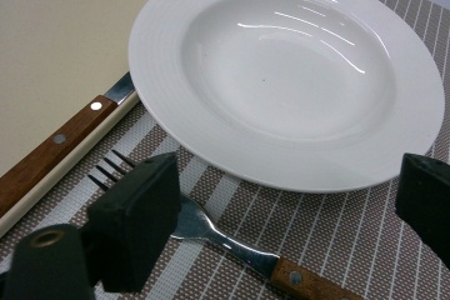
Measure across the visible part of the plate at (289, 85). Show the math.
Actual size ≈ 18.9 cm
Edge pixels: (139, 96), (443, 96)
Size in pixels = 443 − 139 = 304 px
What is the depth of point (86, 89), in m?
0.179
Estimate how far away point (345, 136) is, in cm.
17.2
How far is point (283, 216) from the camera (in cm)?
15.8
